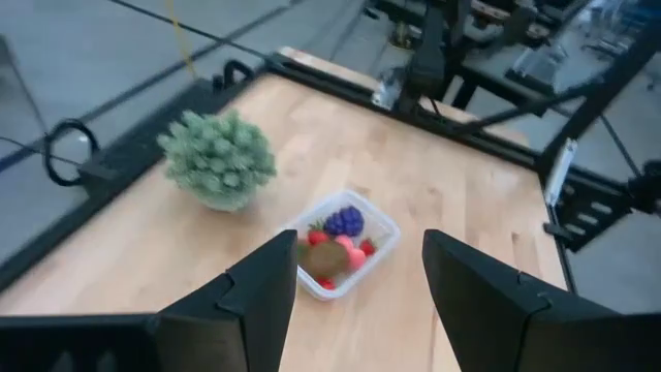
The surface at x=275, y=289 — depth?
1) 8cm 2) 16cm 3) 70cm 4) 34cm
1)
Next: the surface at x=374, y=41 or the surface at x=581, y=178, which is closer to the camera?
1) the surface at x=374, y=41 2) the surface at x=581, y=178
2)
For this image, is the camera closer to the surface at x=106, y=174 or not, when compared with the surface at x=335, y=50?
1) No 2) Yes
2)
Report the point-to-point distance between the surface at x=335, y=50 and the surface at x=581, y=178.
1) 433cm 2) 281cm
2)
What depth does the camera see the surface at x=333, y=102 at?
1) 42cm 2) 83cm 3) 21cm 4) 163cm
2)
